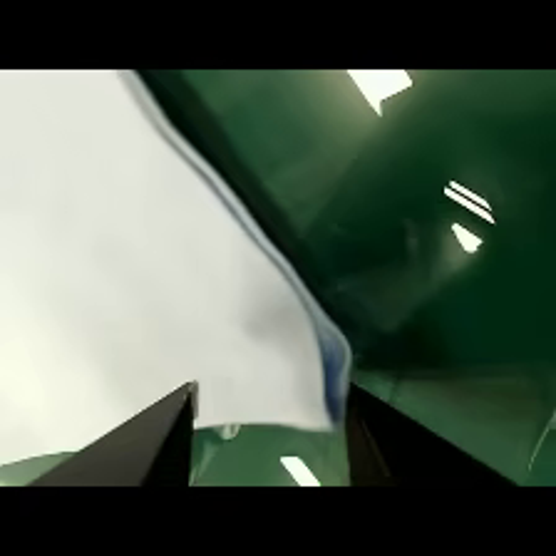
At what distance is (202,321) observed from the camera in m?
0.193

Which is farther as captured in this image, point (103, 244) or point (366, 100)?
point (103, 244)

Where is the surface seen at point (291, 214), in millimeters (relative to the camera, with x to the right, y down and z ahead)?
(15, -27, 165)

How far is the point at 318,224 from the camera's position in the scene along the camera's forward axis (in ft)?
0.535

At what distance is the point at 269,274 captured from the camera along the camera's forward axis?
17.2 centimetres

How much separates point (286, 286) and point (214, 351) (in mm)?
40

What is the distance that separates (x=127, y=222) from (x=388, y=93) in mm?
90

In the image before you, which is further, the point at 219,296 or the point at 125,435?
the point at 219,296

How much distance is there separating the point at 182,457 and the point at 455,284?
87mm

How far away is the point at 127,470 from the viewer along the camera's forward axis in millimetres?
110

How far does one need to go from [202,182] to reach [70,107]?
4.8 centimetres

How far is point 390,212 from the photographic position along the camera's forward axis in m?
0.151

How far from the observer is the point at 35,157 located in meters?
0.188

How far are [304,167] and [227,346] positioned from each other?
0.222 ft

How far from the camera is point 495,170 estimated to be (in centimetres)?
13.4

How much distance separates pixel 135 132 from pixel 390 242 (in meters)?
0.080

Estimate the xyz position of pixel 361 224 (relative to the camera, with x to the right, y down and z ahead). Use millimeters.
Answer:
(33, -23, 157)

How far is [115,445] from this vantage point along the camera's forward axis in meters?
0.120

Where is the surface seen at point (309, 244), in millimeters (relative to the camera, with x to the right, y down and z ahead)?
(20, -19, 168)

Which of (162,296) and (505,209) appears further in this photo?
(162,296)

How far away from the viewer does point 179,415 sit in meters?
0.140
